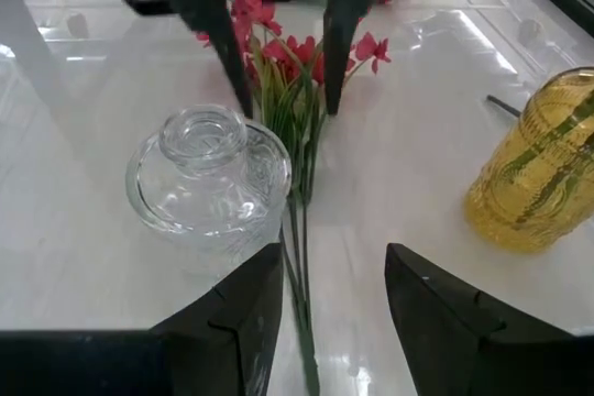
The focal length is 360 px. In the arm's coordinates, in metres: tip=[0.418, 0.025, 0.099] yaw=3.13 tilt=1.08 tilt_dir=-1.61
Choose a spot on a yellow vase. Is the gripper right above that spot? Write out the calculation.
Yellow vase: at (572, 153)
Where the gripper would land: (311, 360)
Error right in the image ≈ 0.127 m
Error up in the image ≈ 0.075 m
Image right, in the arm's axes = (cos(yaw), sin(yaw)) = (cos(3.13), sin(3.13)) = (-1.000, 0.012)
Image up, in the arm's axes = (-sin(yaw), cos(yaw)) = (-0.012, -1.000)
Move = error right · image right + error up · image up = 0.127 · (-1.000, 0.012) + 0.075 · (-0.012, -1.000) = (-0.128, -0.073) m
Goal = tip + move = (0.418, 0.025) + (-0.128, -0.073) = (0.290, -0.048) m
Distance to move = √((-0.128)² + (-0.073)²) = 0.147 m
Lined up (within 0.02 m)? 0.147 ≥ 0.02, so no
